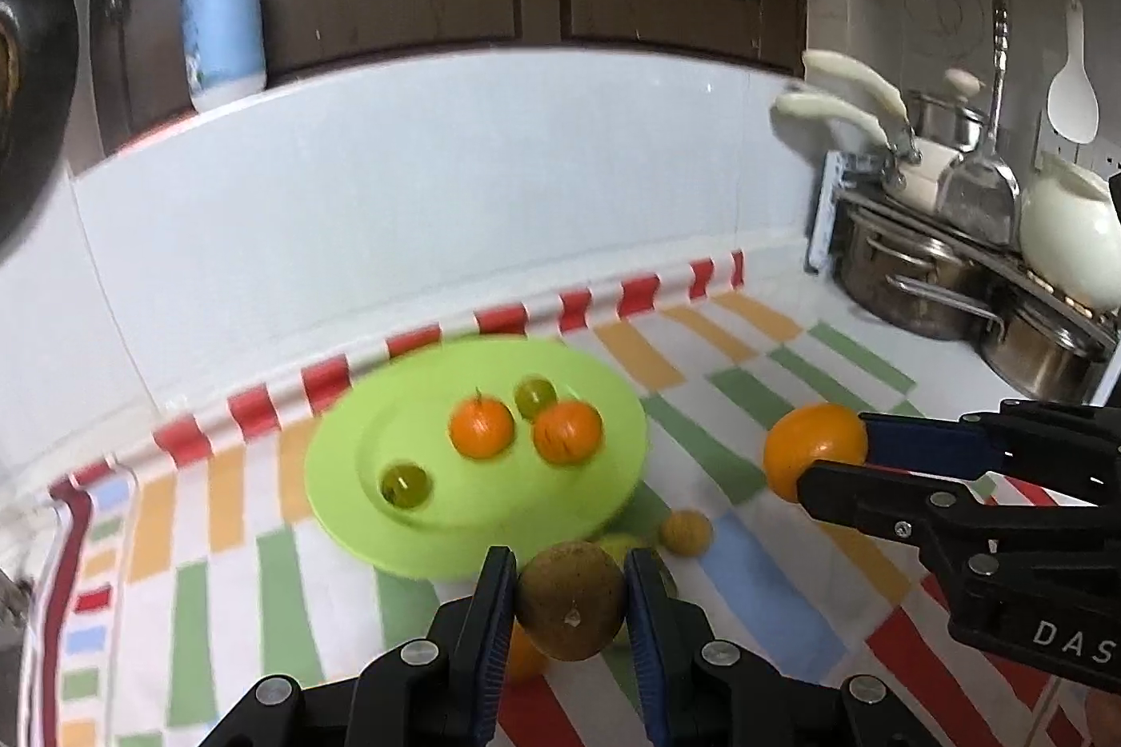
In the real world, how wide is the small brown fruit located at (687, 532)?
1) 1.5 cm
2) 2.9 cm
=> 2) 2.9 cm
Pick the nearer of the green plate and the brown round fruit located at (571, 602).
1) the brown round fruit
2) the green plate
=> 1) the brown round fruit
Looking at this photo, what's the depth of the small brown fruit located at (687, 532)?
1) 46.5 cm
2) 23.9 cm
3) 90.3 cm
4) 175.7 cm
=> 2) 23.9 cm
